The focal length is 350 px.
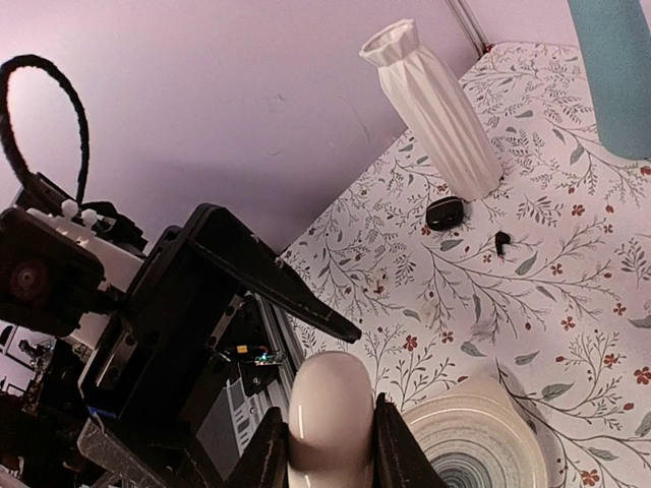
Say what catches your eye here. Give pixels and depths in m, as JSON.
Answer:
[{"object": "black oval case", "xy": [445, 212], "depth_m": 0.431}]

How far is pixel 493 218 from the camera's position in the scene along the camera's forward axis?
0.40 m

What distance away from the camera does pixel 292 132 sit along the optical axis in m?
0.65

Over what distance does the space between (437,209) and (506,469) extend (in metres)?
0.32

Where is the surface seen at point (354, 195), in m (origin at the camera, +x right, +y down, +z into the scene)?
(0.051, -0.086, 0.633)

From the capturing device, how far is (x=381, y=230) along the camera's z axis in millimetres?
530

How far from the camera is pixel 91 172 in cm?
54.1

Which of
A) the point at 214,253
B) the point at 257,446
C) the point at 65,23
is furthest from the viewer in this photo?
the point at 65,23

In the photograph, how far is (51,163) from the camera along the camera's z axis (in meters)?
0.50

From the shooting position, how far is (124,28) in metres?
0.45

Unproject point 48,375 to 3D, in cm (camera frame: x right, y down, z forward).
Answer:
(-283.0, 135.3, 256.0)

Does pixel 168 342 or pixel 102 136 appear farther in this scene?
pixel 102 136

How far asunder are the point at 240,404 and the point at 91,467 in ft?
10.34

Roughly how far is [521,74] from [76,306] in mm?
682

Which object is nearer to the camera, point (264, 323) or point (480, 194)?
point (480, 194)

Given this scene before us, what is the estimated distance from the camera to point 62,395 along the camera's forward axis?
2.56m

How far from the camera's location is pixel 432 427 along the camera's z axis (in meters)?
0.29

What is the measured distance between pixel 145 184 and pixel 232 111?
0.21m
